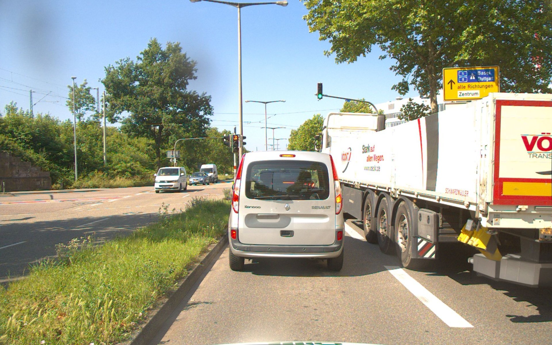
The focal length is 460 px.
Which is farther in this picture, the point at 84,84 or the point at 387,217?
the point at 84,84

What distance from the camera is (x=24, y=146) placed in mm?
44049

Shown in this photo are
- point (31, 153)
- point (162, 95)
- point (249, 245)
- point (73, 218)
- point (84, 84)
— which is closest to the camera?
point (249, 245)

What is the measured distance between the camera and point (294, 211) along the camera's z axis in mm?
6631

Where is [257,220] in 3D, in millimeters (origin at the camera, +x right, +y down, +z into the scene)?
(-336, 709, 6856)

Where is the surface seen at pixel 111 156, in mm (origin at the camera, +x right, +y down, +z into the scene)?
(-20616, -1486, 56676)

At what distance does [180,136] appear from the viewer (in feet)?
226

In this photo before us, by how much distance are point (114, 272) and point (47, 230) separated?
938 cm

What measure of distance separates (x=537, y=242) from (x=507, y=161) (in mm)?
3799

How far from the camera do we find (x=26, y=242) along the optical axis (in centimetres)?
1101

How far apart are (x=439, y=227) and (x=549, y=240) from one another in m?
2.25

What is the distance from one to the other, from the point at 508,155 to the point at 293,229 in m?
3.12

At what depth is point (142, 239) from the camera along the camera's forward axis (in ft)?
26.0

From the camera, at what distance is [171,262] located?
20.8ft

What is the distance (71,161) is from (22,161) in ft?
17.7

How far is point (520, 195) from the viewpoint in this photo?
4386 mm

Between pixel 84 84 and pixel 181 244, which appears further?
pixel 84 84

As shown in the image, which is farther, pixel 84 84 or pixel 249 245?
pixel 84 84

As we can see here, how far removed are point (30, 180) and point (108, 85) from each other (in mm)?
32273

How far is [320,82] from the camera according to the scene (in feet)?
83.0

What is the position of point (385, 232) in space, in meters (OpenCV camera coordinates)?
(2.03, 1.14, 8.92)

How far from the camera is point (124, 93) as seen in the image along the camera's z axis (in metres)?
72.5

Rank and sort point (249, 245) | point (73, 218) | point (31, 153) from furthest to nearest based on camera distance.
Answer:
point (31, 153) > point (73, 218) > point (249, 245)
